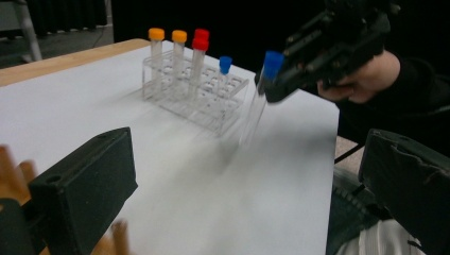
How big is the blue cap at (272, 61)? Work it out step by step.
Real size ≈ 2.9 cm
Edges: (267, 78), (276, 51)
Size in the image = √((276 - 267)² + (78 - 51)²) = 28 px
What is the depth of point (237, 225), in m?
0.245
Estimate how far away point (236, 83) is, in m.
0.366
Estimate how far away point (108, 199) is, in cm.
7.2
